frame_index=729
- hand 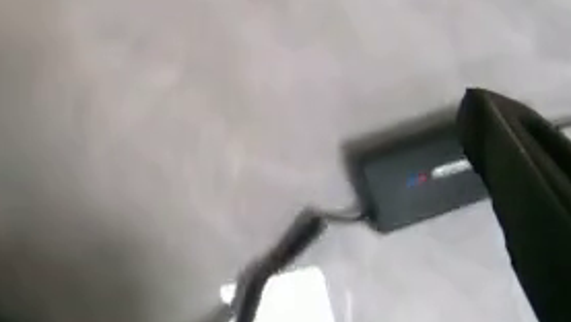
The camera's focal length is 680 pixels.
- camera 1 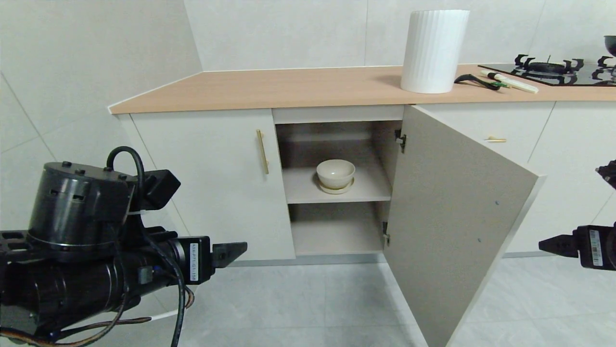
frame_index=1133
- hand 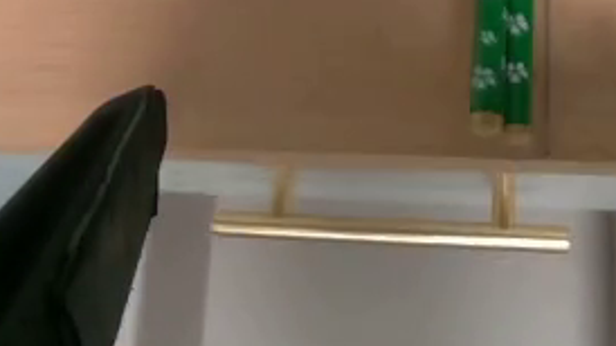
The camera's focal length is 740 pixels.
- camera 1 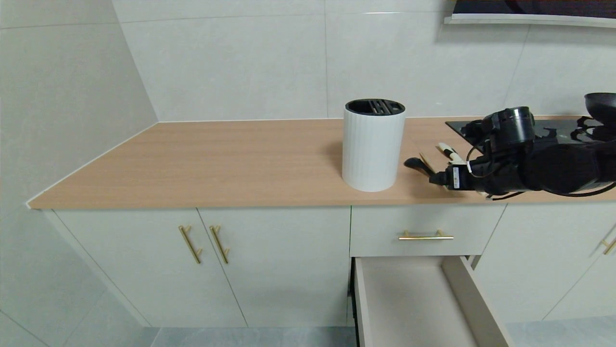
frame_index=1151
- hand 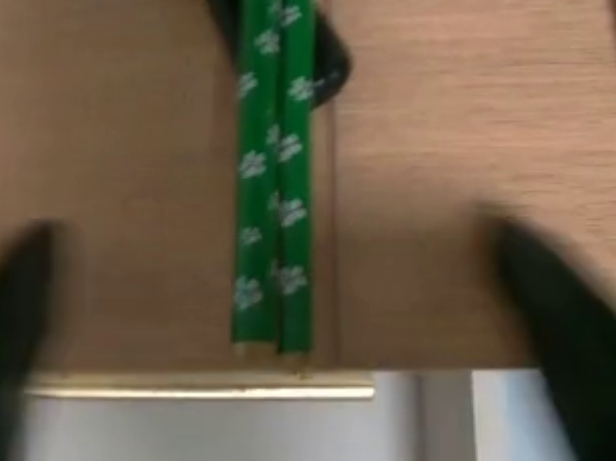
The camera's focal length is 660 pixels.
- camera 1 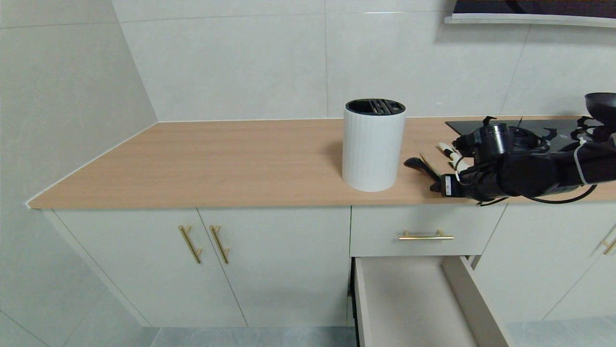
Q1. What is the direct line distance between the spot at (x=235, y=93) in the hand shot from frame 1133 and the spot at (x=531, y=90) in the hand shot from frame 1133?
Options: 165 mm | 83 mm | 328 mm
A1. 83 mm

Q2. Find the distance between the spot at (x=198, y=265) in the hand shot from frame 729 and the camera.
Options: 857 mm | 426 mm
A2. 857 mm

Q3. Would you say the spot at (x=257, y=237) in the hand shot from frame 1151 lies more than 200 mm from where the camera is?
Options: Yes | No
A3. No

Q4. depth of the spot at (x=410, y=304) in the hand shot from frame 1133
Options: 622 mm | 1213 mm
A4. 622 mm

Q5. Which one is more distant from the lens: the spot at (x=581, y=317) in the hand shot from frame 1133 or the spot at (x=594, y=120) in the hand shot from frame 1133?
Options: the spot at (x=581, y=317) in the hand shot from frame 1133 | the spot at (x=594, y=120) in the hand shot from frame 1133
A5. the spot at (x=581, y=317) in the hand shot from frame 1133

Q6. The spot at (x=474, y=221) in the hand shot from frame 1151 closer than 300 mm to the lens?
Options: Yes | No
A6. Yes

